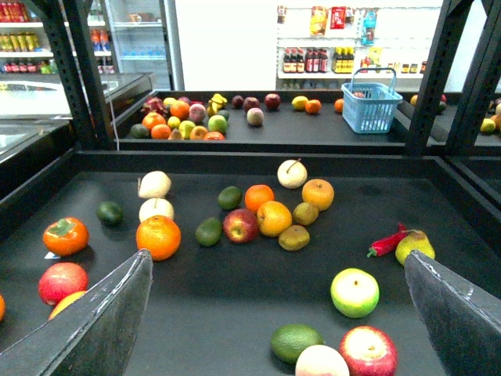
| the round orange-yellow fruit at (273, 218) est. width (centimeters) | 8 |
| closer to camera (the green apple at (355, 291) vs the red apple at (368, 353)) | red apple |
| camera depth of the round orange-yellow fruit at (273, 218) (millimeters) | 718 |
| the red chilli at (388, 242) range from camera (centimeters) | 69 |
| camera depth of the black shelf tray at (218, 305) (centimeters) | 58 |
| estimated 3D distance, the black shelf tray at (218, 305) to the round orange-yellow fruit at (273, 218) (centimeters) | 23 |
